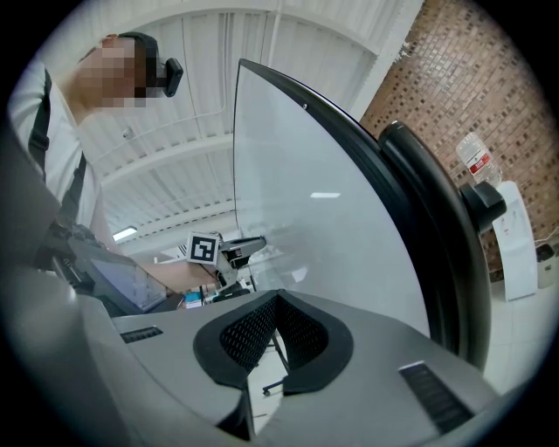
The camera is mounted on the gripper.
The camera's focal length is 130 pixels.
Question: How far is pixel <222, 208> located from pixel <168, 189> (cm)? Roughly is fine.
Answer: 152

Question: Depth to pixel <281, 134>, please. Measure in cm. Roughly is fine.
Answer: 19

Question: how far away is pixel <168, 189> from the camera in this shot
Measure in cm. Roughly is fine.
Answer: 232

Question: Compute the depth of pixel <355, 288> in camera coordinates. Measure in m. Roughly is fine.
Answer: 0.12

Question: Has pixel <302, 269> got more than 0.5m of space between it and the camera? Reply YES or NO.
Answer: NO

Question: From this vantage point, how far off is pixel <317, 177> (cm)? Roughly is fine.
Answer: 14

